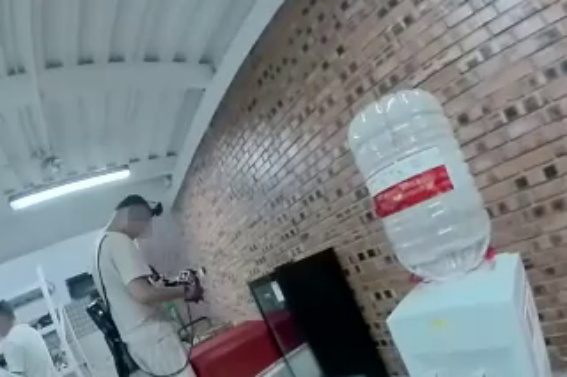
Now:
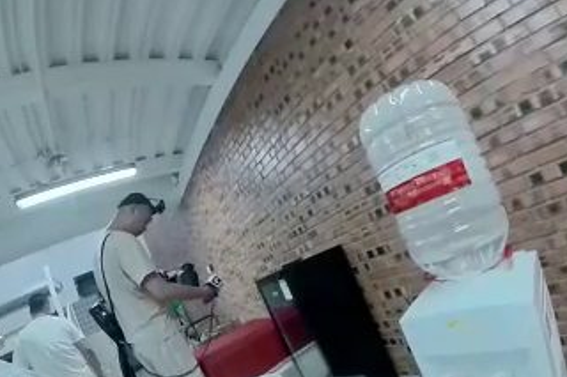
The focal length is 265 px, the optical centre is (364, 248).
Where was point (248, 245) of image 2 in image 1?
[241, 247]
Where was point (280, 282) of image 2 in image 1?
[273, 284]
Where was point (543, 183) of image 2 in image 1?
[527, 187]
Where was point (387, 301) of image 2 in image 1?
[377, 303]
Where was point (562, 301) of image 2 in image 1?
[548, 302]
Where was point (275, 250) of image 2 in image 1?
[268, 252]
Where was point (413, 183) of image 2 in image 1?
[398, 188]
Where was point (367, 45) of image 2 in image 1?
[358, 51]
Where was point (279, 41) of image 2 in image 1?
[272, 46]
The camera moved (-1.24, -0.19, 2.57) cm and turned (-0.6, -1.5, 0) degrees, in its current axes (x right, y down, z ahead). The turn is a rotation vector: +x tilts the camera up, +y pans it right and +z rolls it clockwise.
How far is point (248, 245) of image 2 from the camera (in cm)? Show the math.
Same point in image 1: (241, 247)
Lens distortion: too large to triangulate
Depth: about 219.4 cm
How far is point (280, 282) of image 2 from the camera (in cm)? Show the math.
Same point in image 1: (273, 284)
Lens distortion: small
Corrected for the turn = (273, 284) rotated by (0.6, 1.5, 0) degrees = (281, 281)
Disparity in x = 281 - 280 = 1 px, too small to triangulate
Depth: about 121.9 cm
